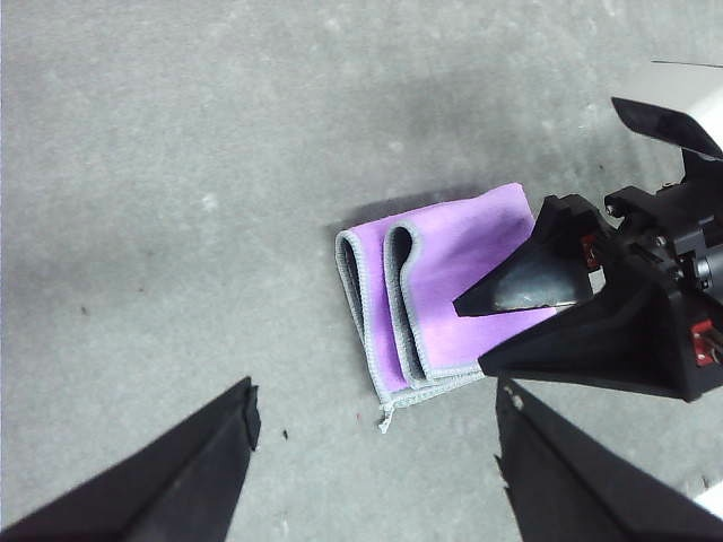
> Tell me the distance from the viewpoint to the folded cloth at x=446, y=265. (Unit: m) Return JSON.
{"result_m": 0.324}
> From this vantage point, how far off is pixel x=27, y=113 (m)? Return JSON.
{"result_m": 0.272}
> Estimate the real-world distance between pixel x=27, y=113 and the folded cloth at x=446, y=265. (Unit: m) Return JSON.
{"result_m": 0.248}
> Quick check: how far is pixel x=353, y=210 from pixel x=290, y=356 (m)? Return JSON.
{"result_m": 0.099}
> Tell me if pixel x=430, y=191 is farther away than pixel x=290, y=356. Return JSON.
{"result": true}
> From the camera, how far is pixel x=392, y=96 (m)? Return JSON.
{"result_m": 0.351}
